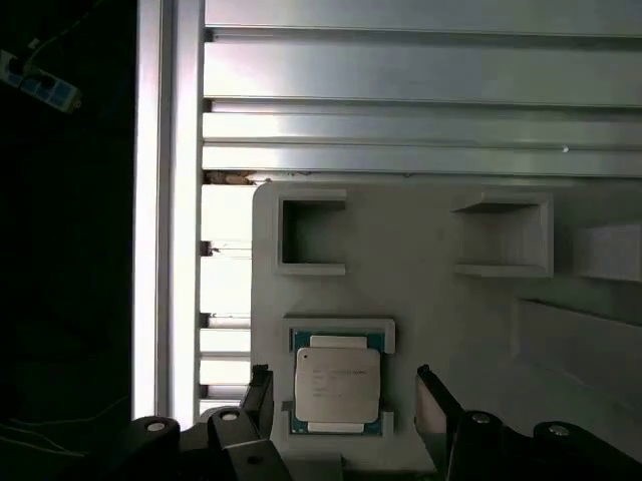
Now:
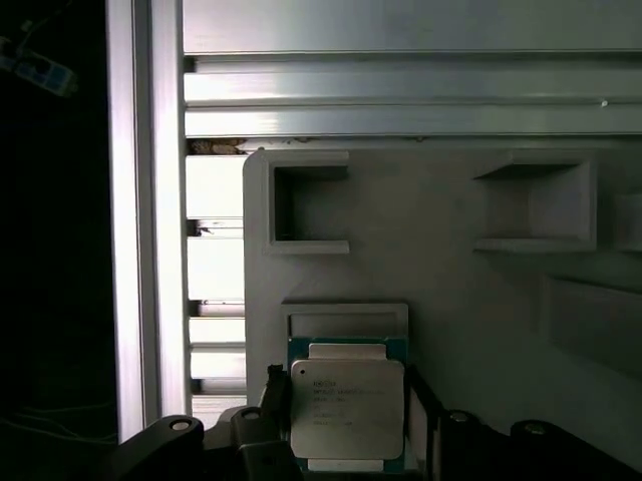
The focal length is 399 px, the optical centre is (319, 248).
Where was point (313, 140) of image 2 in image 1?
[314, 174]
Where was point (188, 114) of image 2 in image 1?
[205, 148]
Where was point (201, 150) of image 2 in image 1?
[215, 180]
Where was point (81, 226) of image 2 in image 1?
[78, 239]
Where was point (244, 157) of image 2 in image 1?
[254, 187]
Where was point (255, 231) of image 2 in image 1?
[262, 253]
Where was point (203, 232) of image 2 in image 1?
[214, 253]
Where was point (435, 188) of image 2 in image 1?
[421, 219]
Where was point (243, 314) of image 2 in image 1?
[249, 326]
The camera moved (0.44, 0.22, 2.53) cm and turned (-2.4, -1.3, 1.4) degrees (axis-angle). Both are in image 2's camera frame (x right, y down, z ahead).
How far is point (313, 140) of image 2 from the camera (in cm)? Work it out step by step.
Same point in image 1: (314, 174)
Lens distortion: small
With the camera's turn undone = (314, 174) rotated by (2.4, 1.3, -1.4) degrees = (321, 157)
Shift in y = 157 - 140 = 17 px
Pixels from centre = 157 - 248 = -91 px
Depth = (focal length × move down - pixels from centre × move ahead) / shift = (399 × 0.22 - (-91) × 2.53) / 17 = (87.78 - (-230.23)) / 17 = 318.01 / 17 = 18.7 cm
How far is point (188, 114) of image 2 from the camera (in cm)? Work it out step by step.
Same point in image 1: (205, 148)
Lens distortion: small
With the camera's turn undone = (205, 148) rotated by (2.4, 1.3, -1.4) degrees = (211, 133)
Shift in x = 211 - 188 = 23 px
Pixels from centre = 211 - 319 = -108 px
Depth = (focal length × move right - pixels from centre × move ahead) / shift = (399 × 0.44 - (-108) × 2.53) / 23 = (175.56 - (-273.24)) / 23 = 448.8 / 23 = 19.5 cm
